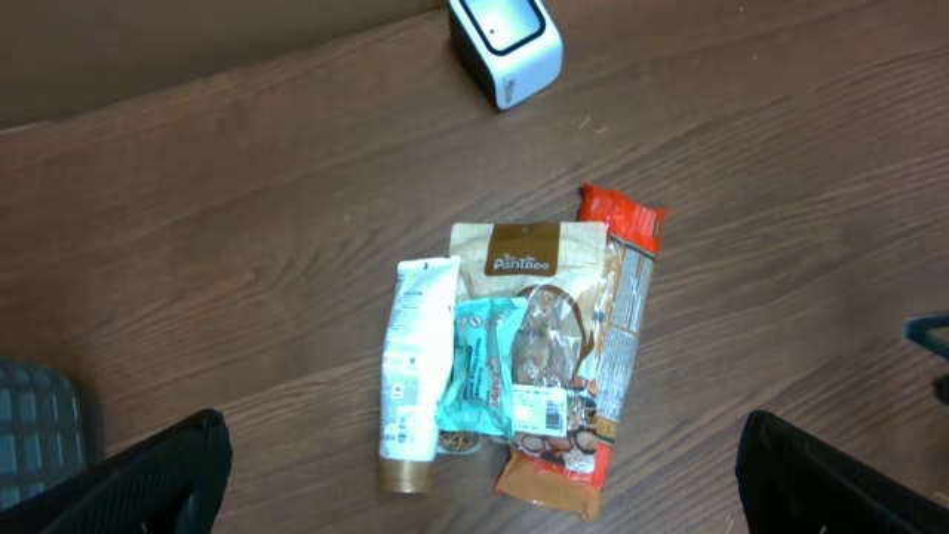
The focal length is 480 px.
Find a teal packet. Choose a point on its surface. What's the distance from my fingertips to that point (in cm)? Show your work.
Where the fingertips would meet: at (471, 438), depth ≈ 9.5 cm
Teal packet: at (476, 405), depth ≈ 42.2 cm
Forward = object depth - fingertip depth = 42.2 - 9.5 = 32.7 cm
Right of the fingertips ≈ 0.1 cm
Down from the fingertips ≈ 8.7 cm
Distance = √(forward² + right² + down²) = √(32.7² + 0.1² + 8.7²) = 33.8 cm
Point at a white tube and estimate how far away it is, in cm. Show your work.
Location: (420, 334)
Edge pixels: (402, 492), (428, 260)
Apparent span = √((428 - 402)² + (492 - 260)²) = 233 px
Physical span ≈ 21.1 cm
Depth = focal length × physical span / apparent span = 480 × 21.1 / 233 = 43.5 cm
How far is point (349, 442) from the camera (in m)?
0.46
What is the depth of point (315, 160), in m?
0.54
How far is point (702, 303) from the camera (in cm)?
49.4
